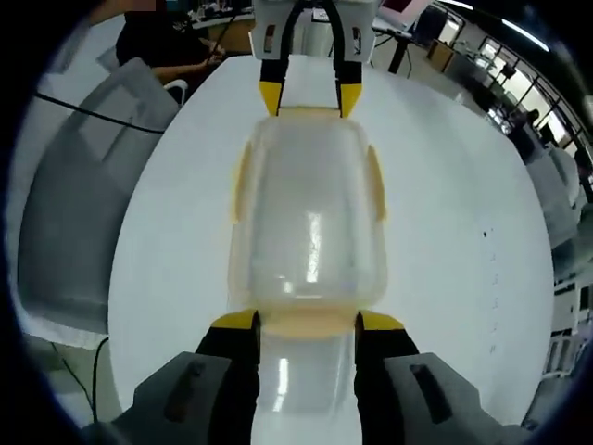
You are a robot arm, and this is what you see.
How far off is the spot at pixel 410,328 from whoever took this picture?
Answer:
About 7.2 in
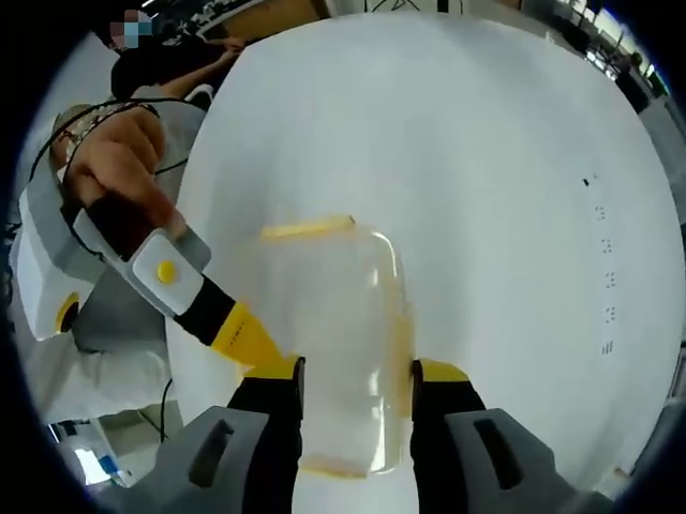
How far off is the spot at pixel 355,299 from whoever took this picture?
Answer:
About 7.7 in
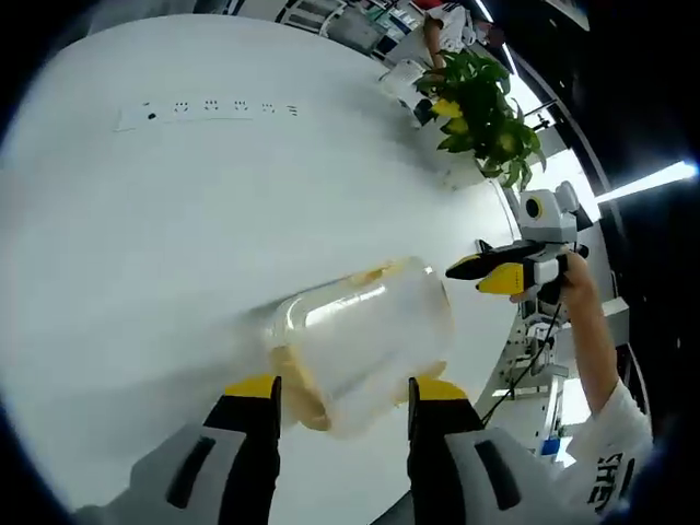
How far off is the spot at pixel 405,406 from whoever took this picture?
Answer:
About 10.1 in
